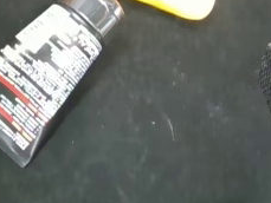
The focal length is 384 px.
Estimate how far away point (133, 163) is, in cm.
28.1
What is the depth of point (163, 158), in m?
0.289
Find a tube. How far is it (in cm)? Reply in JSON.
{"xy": [43, 80], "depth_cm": 26.0}
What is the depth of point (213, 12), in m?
0.347
